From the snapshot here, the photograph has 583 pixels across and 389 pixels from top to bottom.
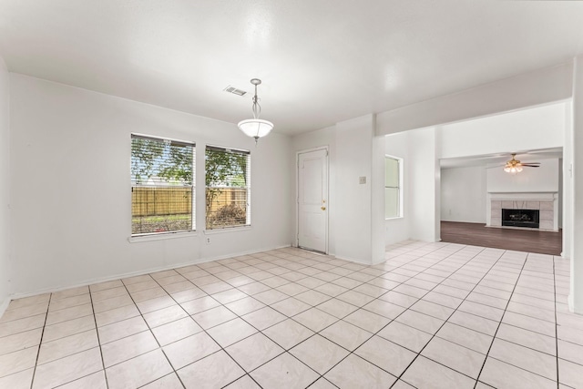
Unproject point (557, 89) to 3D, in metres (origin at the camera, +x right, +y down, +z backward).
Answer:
(3.08, -1.21, -2.86)

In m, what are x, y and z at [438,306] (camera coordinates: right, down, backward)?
(1.69, 1.29, -2.85)

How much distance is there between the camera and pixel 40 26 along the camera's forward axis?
2.19 m

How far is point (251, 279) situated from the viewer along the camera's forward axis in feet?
12.4

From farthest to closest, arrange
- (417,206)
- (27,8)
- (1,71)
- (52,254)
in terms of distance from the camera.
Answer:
(417,206) > (52,254) > (1,71) > (27,8)

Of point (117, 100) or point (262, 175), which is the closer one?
point (117, 100)

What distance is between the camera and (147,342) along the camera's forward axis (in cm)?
218

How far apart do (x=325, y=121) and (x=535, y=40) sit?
10.2 feet

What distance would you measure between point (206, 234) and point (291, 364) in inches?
129

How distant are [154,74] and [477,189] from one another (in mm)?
12655

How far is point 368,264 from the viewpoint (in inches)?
179

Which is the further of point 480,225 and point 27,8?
point 480,225

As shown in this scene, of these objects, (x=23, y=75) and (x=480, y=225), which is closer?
(x=23, y=75)

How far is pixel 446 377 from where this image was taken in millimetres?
1746

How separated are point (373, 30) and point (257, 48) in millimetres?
1113

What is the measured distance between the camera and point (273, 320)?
2.55 m

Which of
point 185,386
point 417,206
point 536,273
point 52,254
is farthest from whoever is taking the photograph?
point 417,206

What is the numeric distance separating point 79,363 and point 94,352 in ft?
0.45

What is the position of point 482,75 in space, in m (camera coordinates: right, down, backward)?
(2.35, -1.47, -3.04)

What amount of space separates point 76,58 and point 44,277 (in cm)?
275

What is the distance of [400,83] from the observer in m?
3.27

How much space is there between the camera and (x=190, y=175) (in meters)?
4.50

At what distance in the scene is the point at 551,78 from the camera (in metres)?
2.89
